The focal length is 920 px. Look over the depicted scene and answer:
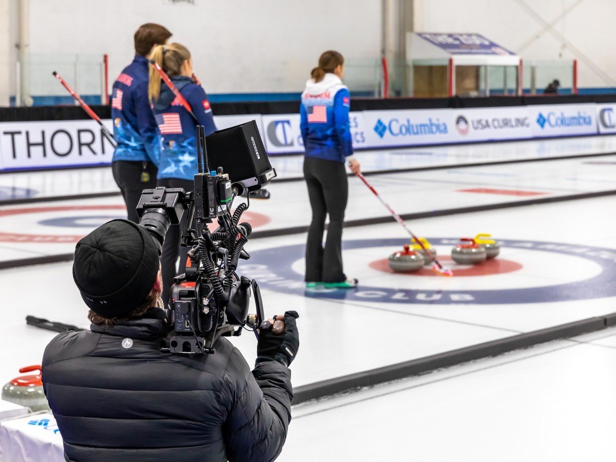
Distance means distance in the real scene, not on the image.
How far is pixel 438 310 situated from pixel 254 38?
20.5 metres

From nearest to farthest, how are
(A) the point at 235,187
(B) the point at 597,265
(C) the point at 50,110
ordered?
(A) the point at 235,187 → (B) the point at 597,265 → (C) the point at 50,110

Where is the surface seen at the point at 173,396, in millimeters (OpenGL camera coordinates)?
(-313, -387, -2157)

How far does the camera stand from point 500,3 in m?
30.9

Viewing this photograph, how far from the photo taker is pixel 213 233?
94.0 inches

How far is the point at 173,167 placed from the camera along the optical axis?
5734mm

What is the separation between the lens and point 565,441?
154 inches

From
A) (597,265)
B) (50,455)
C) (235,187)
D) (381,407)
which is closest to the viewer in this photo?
(235,187)

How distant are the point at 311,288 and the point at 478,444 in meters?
3.42

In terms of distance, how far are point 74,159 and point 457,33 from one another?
1625 cm

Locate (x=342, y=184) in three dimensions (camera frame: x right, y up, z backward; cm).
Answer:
(26, 35, -687)

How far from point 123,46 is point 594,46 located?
59.2 ft

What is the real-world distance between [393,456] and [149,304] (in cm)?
188

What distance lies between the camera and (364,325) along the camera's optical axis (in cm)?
604

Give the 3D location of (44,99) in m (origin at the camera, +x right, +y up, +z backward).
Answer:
(-5.27, 2.62, -18.50)

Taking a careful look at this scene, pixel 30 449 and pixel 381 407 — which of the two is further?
pixel 381 407

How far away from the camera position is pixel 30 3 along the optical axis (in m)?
21.9

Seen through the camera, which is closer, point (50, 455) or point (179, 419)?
point (179, 419)

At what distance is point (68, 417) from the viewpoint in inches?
88.6

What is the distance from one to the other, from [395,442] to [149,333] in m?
2.03

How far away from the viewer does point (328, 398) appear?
4.62 metres

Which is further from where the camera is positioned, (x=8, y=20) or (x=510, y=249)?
(x=8, y=20)

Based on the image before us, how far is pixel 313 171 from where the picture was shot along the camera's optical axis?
22.6 ft
